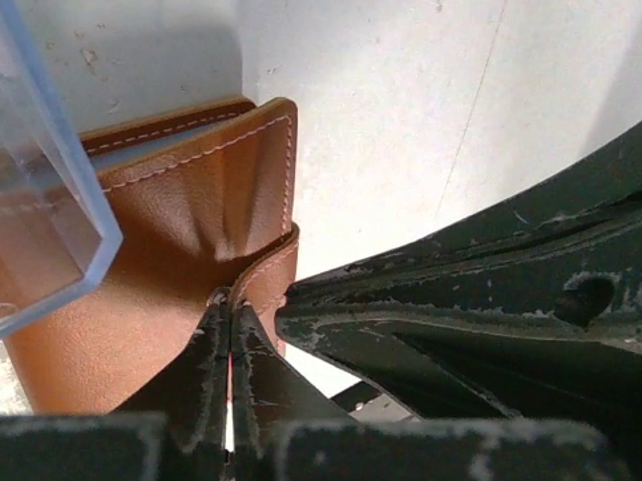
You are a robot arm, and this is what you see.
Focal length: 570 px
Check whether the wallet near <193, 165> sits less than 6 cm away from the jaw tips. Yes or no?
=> yes
